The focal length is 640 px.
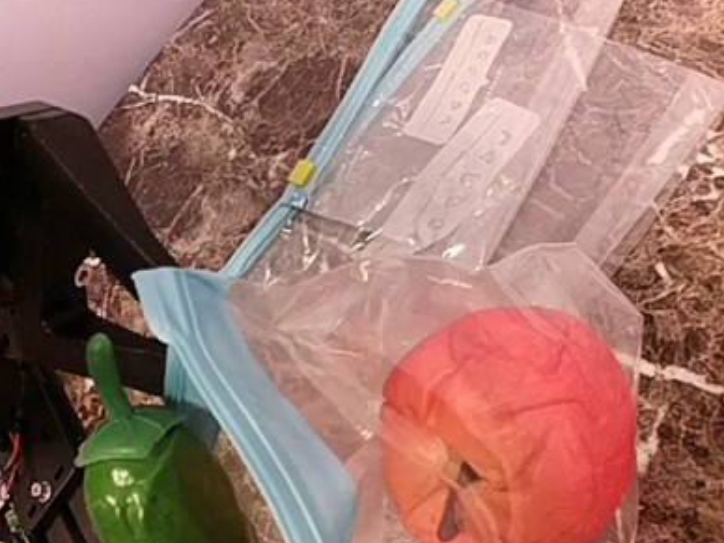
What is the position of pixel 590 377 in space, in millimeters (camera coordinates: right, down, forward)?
(54, 24, 142)

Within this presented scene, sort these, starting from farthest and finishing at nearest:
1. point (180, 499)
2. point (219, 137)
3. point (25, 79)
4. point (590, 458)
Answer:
point (25, 79), point (219, 137), point (590, 458), point (180, 499)

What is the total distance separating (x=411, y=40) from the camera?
1.187 ft

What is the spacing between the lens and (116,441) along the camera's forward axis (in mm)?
105

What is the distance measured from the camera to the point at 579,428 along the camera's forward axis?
136 mm

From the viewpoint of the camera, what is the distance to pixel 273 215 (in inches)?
13.80

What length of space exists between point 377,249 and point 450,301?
0.057 meters

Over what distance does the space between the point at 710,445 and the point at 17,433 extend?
0.399 m

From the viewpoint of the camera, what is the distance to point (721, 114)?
250 mm

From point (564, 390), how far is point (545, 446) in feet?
0.045

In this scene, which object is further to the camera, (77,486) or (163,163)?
(163,163)

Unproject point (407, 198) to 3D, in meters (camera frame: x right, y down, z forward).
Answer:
(0.022, -0.036, 0.313)

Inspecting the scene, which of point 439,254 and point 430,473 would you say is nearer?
point 430,473

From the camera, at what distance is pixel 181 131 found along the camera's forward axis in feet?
1.453

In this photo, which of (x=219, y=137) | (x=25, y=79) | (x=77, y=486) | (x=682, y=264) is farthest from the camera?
(x=25, y=79)

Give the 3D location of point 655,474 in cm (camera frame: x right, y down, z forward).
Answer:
(10.9, 7.3, 21.0)

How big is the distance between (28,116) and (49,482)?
294 millimetres

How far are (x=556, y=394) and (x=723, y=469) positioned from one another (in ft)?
0.374

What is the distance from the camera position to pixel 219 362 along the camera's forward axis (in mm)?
103

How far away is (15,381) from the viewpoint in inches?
15.22

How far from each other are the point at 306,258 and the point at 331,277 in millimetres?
26

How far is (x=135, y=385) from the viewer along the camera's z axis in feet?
0.450

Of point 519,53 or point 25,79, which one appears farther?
point 25,79
